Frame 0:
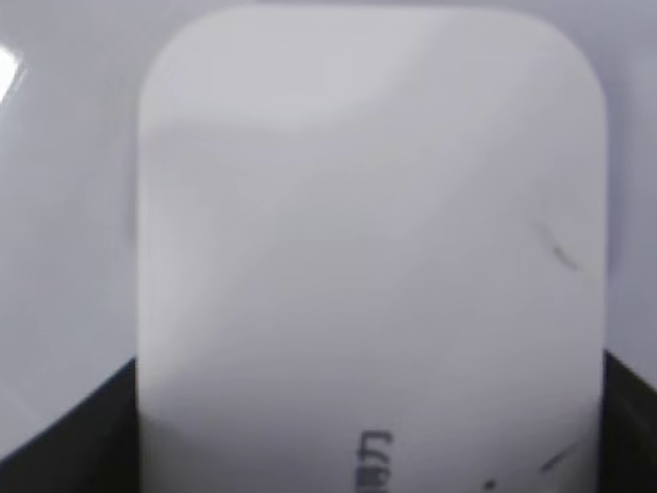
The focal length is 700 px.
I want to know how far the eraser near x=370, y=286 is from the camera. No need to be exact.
9cm.

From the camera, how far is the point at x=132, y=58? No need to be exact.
13cm.

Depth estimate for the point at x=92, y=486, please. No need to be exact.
8cm.

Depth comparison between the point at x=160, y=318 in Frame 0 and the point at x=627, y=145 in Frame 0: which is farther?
The point at x=627, y=145 in Frame 0.

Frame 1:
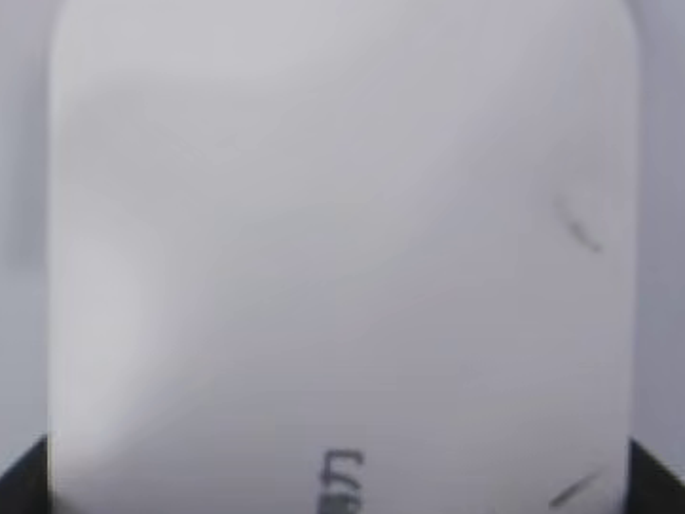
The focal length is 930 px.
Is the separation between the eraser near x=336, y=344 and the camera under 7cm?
No.

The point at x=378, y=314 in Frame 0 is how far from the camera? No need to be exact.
9cm.

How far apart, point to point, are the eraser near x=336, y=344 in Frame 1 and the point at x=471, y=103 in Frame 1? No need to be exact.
3cm.

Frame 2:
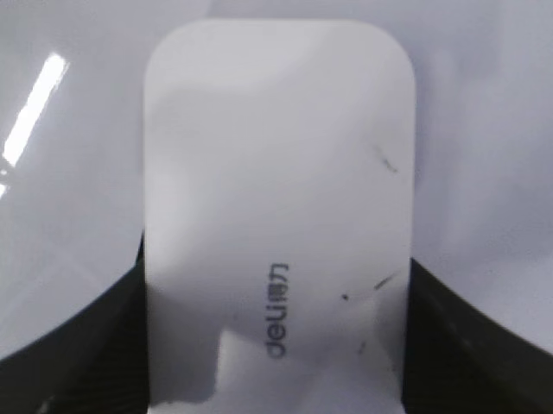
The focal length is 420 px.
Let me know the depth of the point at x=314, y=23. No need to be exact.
9cm.

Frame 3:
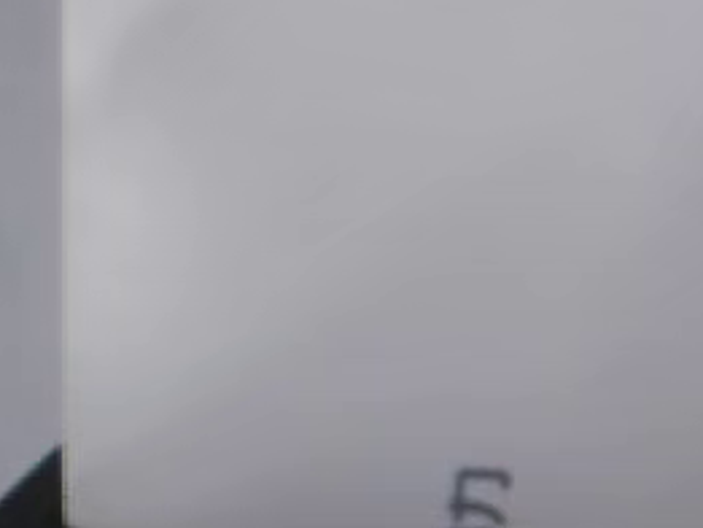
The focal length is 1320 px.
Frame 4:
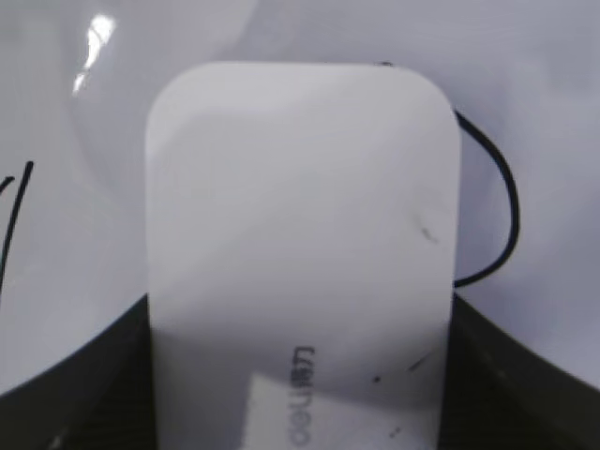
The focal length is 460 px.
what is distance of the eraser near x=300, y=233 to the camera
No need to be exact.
9cm.

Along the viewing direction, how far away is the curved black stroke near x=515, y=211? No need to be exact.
12cm.

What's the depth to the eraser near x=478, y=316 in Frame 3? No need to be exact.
10cm.

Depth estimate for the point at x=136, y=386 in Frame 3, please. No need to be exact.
10cm.

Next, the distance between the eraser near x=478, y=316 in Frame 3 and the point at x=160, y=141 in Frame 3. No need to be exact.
3cm.

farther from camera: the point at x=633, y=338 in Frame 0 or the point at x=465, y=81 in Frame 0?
The point at x=633, y=338 in Frame 0.

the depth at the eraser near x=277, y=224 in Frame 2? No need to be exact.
10cm.

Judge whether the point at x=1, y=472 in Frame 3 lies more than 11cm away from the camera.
Yes.

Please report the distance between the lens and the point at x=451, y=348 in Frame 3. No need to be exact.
10cm.

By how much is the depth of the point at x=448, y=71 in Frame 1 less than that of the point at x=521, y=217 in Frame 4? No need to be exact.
3cm.

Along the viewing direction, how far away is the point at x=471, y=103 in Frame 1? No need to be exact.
10cm.

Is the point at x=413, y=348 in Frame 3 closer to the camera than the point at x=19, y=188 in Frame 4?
Yes.

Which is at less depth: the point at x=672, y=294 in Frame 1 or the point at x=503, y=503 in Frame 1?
The point at x=503, y=503 in Frame 1.

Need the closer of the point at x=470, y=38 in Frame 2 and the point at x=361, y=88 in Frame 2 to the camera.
The point at x=361, y=88 in Frame 2.

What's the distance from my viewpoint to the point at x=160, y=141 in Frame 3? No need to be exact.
10cm.

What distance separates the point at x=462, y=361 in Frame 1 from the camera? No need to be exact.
10cm.

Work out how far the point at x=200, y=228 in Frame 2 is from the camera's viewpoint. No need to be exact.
10cm.

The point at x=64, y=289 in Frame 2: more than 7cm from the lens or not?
Yes.

